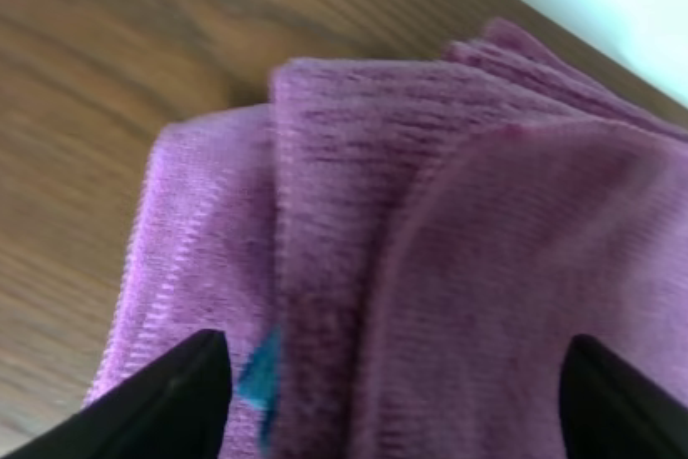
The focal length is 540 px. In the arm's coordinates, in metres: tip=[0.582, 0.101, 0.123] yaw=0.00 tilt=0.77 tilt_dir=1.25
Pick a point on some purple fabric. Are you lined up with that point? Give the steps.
Purple fabric: at (645, 224)
Where the gripper would land, going straight down: (386, 359)
Offset right in the picture ≈ 0.065 m
Offset up in the picture ≈ 0.029 m
Picture right, in the arm's axes = (cos(yaw), sin(yaw)) = (cos(0.00), sin(0.00)) = (1.000, 0.000)
Picture up, in the arm's axes = (-sin(yaw), cos(yaw)) = (0.000, 1.000)
Move = offset right × picture right + offset up × picture up = 0.065 × (1.000, 0.000) + 0.029 × (0.000, 1.000) = (0.065, 0.029) m
Target = tip + move = (0.582, 0.101) + (0.065, 0.029) = (0.647, 0.130) m
Distance to move = √(0.065² + 0.029²) = 0.071 m
Lined up (within 0.02 m)? 0.071 ≥ 0.02, so no
